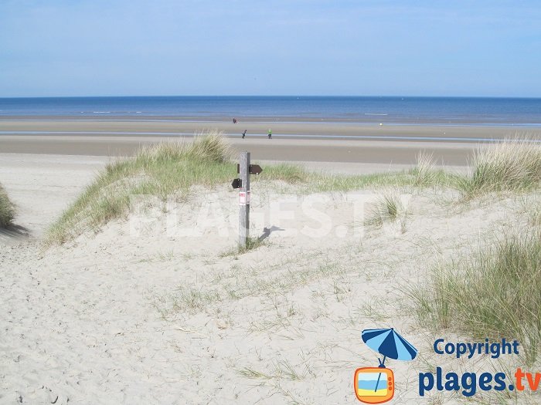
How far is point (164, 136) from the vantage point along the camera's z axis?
3281 cm

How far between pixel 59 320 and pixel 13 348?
0.82 metres

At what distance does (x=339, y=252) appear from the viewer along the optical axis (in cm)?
727

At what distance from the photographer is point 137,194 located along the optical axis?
9859 millimetres

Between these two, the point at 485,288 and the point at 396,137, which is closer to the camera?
the point at 485,288

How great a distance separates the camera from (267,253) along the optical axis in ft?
25.3

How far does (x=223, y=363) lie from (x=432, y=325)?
1.69m

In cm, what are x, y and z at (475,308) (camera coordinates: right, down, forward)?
(155, 80, 436)

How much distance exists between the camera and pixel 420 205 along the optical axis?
837 cm

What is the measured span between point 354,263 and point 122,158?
319 inches

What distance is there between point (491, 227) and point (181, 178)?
5510mm

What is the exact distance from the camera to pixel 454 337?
4.30 meters

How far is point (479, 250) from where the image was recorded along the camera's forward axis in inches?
233

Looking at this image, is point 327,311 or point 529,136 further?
point 529,136

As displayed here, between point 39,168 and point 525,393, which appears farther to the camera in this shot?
point 39,168

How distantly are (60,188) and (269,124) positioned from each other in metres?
29.7

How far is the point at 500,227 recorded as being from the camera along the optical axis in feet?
22.2

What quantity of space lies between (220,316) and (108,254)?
3.62 metres

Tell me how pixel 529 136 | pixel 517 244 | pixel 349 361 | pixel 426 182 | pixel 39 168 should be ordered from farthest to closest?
pixel 529 136 > pixel 39 168 > pixel 426 182 > pixel 517 244 > pixel 349 361

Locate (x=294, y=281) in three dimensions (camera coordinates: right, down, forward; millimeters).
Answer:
(263, 861, 6227)

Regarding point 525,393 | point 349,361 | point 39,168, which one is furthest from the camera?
point 39,168

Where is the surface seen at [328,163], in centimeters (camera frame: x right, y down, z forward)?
(198, -134, 1952)

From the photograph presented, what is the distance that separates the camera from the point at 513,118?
2125 inches
